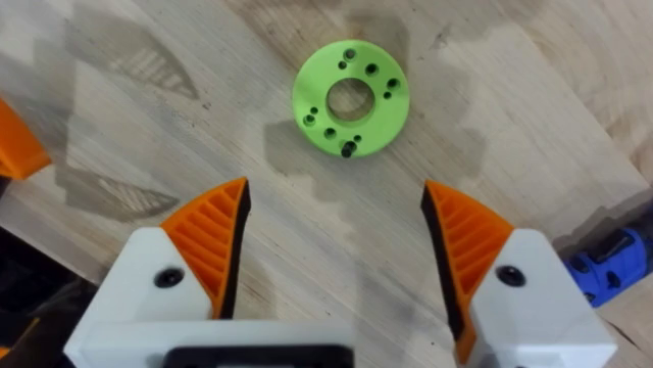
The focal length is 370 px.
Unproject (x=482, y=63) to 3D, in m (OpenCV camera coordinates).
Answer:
(0.114, -0.087, 0.282)

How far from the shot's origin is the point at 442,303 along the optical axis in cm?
38.4

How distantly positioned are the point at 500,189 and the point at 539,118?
2.64 inches

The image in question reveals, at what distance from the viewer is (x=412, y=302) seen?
384mm

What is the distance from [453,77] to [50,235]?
0.40 meters

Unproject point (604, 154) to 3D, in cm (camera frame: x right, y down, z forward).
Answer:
(22.8, -2.0, 31.0)

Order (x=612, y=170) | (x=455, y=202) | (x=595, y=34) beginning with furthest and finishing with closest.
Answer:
(x=612, y=170)
(x=595, y=34)
(x=455, y=202)

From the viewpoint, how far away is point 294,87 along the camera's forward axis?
277 mm

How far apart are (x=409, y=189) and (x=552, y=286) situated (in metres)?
0.22

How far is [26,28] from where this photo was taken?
0.28 metres

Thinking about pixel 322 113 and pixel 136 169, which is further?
pixel 136 169

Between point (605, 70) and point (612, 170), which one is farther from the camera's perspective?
point (612, 170)

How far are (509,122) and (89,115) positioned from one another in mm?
345

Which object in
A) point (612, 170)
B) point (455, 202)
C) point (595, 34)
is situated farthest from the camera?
point (612, 170)

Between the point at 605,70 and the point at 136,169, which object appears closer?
the point at 605,70

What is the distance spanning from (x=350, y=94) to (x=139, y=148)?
18.7 centimetres

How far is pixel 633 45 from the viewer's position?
274 mm

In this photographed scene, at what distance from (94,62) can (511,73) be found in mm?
323

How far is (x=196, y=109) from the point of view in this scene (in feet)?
1.00

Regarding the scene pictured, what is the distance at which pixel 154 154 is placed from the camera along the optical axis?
1.060 feet

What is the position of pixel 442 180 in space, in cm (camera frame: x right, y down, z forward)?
(9.7, 0.1, 32.5)

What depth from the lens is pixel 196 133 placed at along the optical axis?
0.31m

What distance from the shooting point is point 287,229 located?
0.35 m
